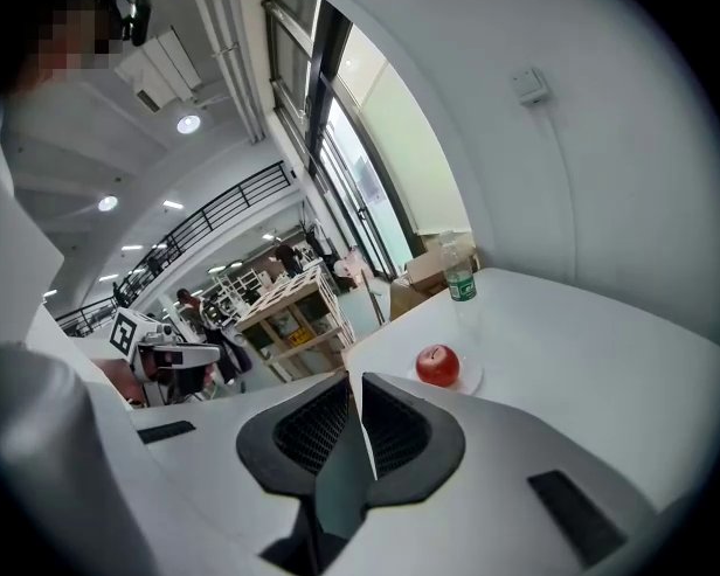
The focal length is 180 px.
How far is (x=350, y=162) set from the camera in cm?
183.9

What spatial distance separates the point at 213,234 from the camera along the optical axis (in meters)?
3.811

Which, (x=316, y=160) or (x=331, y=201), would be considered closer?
(x=316, y=160)

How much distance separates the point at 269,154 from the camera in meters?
3.874

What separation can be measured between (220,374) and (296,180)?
4306 mm

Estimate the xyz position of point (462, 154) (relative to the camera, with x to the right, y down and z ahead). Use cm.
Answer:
(34.9, -44.8, 46.5)

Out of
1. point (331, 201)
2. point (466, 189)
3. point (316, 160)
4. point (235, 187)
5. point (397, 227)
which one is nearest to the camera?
point (466, 189)

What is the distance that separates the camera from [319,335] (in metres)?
1.027

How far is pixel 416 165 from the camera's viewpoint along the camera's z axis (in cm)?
106.5

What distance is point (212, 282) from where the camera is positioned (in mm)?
4211

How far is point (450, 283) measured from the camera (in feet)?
1.279

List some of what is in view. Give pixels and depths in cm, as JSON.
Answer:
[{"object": "small white plate", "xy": [470, 381], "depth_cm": 27.1}]

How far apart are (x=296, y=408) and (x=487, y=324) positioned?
1.478ft

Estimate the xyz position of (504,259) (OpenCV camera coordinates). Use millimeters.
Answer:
(529, -101, 542)

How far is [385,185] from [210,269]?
5252 mm

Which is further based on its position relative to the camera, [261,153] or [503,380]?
[261,153]

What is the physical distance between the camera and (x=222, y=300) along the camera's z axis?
4.100m

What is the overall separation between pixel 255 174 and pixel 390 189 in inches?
178.10
